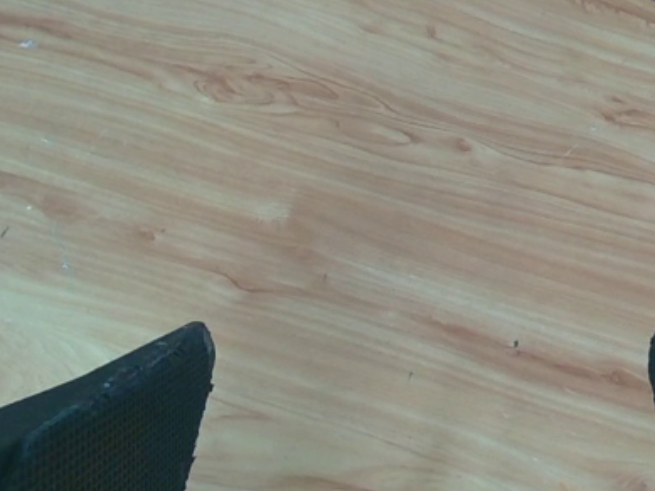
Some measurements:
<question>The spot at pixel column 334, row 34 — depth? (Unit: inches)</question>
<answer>approx. 17.9 inches</answer>
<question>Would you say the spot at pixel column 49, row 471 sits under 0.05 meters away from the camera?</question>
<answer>no</answer>
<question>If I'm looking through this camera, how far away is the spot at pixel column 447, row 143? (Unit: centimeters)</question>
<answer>approx. 42.4 centimeters</answer>
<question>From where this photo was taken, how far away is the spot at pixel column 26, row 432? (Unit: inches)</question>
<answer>approx. 3.7 inches</answer>
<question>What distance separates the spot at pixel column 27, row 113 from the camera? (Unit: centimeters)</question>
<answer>approx. 43.9 centimeters</answer>
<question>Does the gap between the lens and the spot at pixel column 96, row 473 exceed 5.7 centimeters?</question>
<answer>yes</answer>
